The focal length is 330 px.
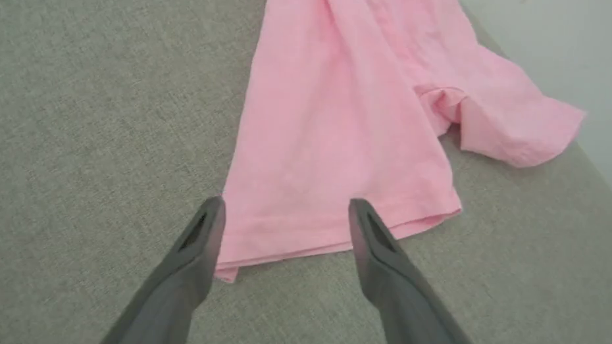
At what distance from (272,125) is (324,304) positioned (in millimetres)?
106

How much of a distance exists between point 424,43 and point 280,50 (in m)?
0.107

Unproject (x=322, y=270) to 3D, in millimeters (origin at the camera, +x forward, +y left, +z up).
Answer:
(188, -9, -56)

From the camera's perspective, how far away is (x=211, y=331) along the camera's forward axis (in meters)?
0.165

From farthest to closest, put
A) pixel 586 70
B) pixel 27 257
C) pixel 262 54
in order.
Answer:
1. pixel 586 70
2. pixel 262 54
3. pixel 27 257

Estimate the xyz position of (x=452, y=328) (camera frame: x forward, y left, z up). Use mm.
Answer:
(66, -29, -31)

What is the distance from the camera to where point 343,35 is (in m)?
0.212

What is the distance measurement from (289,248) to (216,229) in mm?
94

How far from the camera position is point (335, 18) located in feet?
0.705

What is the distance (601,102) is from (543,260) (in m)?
0.266

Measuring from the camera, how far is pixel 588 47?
36.6 centimetres

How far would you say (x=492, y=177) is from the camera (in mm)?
253

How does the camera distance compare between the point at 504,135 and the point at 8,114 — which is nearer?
the point at 8,114

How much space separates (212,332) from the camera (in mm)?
165

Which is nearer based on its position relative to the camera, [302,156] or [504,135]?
[302,156]

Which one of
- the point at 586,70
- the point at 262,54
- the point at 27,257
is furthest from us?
the point at 586,70

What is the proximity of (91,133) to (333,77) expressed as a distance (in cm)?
15.0

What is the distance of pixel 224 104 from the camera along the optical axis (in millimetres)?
199

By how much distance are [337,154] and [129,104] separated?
0.418 feet

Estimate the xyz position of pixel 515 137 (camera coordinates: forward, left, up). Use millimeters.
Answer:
(238, -150, 25)

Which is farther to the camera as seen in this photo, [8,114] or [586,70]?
[586,70]

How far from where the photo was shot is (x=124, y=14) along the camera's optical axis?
197mm

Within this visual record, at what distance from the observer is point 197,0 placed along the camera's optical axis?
0.216 metres
